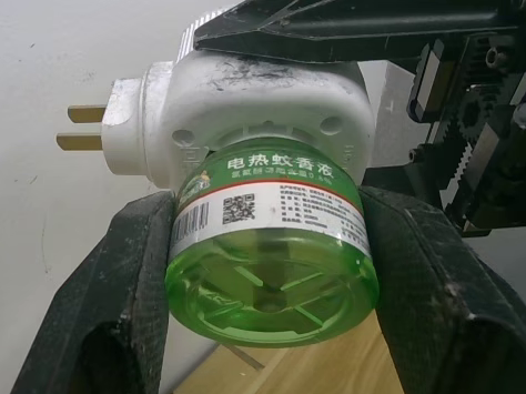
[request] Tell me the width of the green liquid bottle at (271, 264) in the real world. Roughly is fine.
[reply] Approx. 4 cm.
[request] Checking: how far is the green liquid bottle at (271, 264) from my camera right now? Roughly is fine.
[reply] Approx. 7 cm.
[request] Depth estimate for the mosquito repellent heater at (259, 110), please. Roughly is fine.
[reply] Approx. 9 cm.
